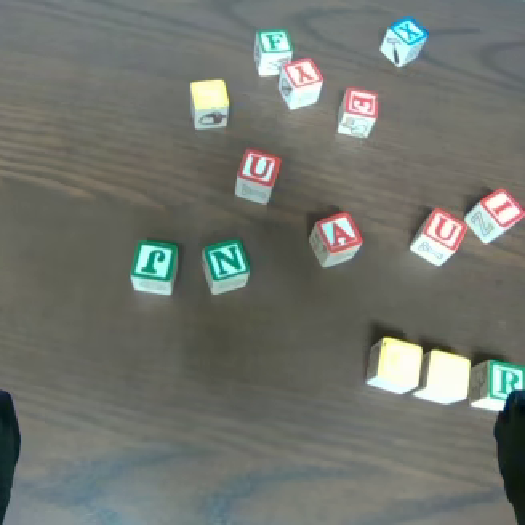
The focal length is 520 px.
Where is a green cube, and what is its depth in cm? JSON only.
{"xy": [500, 378], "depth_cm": 37.1}
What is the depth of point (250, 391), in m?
0.380
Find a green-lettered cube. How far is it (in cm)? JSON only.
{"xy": [156, 263], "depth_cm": 38.3}
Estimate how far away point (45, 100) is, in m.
0.472
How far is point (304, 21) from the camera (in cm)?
54.8
